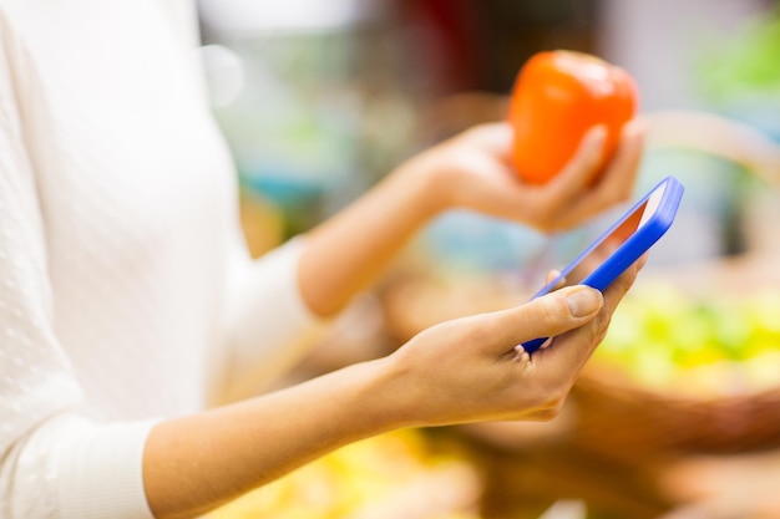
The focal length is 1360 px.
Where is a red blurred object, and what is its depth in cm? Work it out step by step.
Location: (566, 110)
Opposite edges: (512, 157), (616, 66)
Size in the image = √((616 − 512)² + (157 − 66)²) = 138 px
Actual size ≈ 8.9 cm
Distance from the camera = focal length × actual size / size in the image = 1360 × 8.9 / 138 = 87.7 cm
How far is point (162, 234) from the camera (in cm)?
79.2
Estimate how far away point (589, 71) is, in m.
0.881
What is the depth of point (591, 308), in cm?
63.4
